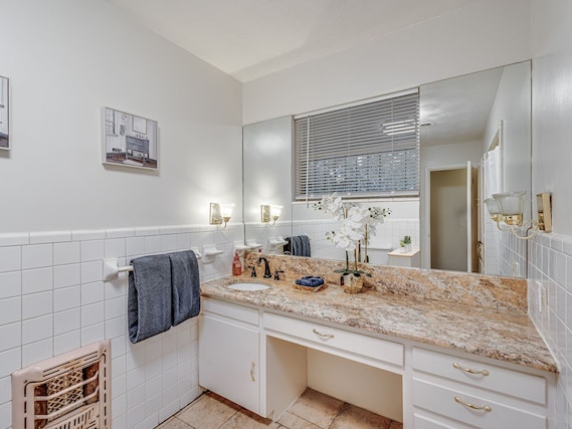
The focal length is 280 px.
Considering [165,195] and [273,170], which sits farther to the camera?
[273,170]

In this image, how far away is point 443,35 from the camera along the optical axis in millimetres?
1578

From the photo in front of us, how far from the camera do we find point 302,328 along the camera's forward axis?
1.50 meters

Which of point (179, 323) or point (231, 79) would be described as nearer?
point (179, 323)

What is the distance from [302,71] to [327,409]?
95.2 inches

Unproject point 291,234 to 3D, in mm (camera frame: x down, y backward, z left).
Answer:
(162, -2224, -41)

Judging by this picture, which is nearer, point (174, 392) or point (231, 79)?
point (174, 392)

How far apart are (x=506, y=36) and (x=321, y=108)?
42.5 inches

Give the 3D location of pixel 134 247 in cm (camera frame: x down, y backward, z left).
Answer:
(19, -163, 89)

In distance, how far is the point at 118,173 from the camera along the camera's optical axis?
5.15 feet

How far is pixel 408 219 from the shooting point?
174 centimetres

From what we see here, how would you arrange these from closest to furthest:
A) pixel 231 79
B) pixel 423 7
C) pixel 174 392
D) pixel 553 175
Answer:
pixel 553 175 < pixel 423 7 < pixel 174 392 < pixel 231 79

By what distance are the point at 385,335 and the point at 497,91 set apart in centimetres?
141

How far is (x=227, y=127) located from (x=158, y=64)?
652 millimetres

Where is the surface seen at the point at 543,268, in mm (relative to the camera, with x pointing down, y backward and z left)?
(212, -1072, -1005)

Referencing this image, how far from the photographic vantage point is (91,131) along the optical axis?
1.46 meters

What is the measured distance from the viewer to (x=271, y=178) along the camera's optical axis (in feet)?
7.63

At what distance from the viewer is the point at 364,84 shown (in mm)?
1847

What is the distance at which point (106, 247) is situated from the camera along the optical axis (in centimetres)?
150

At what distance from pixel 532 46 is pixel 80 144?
2290mm

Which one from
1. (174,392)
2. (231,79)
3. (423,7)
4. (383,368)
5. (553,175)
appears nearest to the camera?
(553,175)

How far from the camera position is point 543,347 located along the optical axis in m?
1.02

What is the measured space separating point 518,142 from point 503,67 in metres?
0.41
